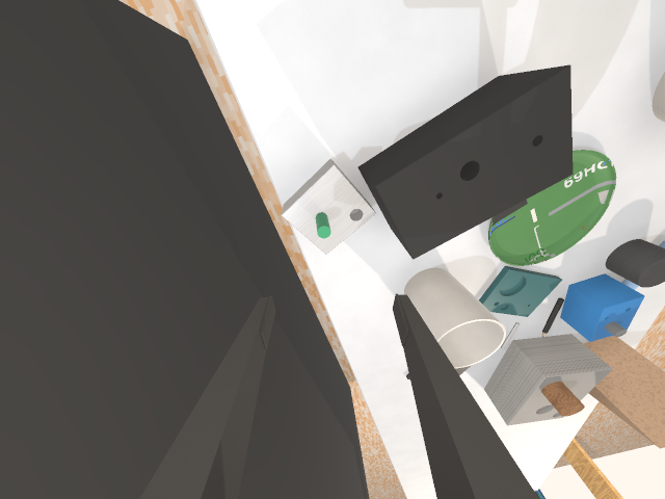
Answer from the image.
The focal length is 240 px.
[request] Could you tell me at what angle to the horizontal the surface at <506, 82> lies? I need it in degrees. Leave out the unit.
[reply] 90
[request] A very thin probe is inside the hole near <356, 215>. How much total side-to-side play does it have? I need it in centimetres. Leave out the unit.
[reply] 1.3
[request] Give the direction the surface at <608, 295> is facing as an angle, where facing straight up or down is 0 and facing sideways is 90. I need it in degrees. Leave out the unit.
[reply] 90
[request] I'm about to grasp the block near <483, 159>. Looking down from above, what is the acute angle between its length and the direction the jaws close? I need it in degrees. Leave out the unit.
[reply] 31
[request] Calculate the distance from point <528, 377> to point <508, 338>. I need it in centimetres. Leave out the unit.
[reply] 6.4
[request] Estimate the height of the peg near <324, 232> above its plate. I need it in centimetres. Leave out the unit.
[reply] 2.9
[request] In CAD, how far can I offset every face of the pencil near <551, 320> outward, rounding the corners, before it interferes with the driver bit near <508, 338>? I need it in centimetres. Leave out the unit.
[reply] 5.0
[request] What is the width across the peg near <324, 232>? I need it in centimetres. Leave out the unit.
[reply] 1.2
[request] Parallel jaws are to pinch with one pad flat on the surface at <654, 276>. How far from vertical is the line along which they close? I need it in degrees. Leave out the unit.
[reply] 0
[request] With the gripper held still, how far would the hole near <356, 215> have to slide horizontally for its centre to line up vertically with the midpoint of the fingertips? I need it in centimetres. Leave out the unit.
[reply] 3.5
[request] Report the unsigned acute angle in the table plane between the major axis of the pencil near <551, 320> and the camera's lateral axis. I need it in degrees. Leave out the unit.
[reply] 81
